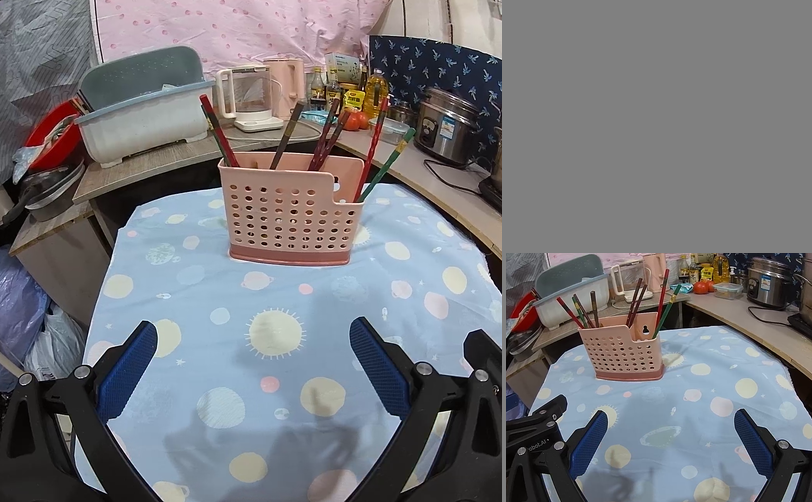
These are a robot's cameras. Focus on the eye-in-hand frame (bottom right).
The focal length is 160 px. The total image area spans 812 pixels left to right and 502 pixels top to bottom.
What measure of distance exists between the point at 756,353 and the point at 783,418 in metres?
0.239

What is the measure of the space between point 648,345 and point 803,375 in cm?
44.6

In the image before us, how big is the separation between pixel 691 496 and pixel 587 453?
0.188m

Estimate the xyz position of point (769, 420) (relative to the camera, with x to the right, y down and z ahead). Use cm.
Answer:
(21.2, 8.8, 24.0)

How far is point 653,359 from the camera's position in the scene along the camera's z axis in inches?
13.53

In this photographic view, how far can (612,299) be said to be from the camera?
757 mm

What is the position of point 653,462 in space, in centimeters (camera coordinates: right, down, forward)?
(-1.1, 13.8, 22.9)

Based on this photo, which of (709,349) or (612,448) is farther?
(709,349)

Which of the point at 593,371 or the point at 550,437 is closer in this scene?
the point at 550,437

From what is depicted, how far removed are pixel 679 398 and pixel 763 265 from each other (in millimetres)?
740

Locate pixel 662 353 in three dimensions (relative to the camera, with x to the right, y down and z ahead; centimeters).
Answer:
(1.0, -6.9, 45.1)

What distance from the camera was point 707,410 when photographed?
28.8 cm

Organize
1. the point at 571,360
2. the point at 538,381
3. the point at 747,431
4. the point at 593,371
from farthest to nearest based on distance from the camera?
the point at 538,381, the point at 571,360, the point at 593,371, the point at 747,431

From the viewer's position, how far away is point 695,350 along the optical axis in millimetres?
437

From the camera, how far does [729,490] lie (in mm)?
171

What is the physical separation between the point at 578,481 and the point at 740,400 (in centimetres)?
35.1

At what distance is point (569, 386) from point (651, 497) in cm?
35.4

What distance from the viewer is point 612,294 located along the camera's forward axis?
0.737 meters

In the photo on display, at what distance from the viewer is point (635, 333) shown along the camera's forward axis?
1.191 ft

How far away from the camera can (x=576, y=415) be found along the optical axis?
0.318m

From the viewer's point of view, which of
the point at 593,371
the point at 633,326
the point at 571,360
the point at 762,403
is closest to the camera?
the point at 762,403

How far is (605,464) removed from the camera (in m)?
0.231

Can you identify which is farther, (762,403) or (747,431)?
(762,403)
